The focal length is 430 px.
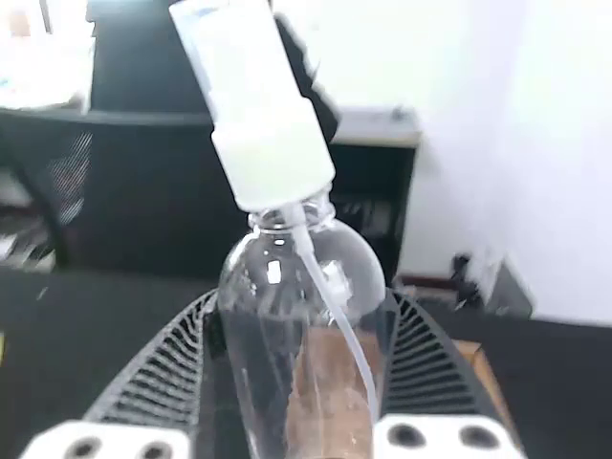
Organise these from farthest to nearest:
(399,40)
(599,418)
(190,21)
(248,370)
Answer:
(399,40) > (599,418) > (248,370) > (190,21)

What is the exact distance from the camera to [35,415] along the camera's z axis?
13.92 inches

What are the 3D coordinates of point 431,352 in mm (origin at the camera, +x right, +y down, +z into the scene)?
(30, 29, 100)

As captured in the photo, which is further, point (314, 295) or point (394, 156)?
point (394, 156)

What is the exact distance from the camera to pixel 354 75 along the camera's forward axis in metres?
1.67

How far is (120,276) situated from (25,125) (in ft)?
1.31

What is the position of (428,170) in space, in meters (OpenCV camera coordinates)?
(0.485, -0.209, 1.645)

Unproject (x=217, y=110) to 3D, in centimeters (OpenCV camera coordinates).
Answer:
(-1.9, -2.6, 9.6)

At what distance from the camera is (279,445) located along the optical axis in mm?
125

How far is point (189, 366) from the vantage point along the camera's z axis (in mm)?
95

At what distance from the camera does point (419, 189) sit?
1.70m

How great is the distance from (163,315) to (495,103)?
1288 mm

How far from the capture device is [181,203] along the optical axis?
768mm

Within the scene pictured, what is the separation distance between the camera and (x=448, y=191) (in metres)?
1.62

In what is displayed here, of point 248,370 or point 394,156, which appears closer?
point 248,370

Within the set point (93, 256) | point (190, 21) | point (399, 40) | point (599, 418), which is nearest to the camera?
point (190, 21)

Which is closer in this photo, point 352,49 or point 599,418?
point 599,418

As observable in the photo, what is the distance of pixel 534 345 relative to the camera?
43.3cm

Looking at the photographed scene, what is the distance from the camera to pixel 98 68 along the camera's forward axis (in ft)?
2.55

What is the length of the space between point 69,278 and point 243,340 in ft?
1.64

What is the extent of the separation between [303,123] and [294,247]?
0.101 ft

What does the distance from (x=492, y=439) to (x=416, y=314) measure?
0.04m

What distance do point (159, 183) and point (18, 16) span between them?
5.125ft
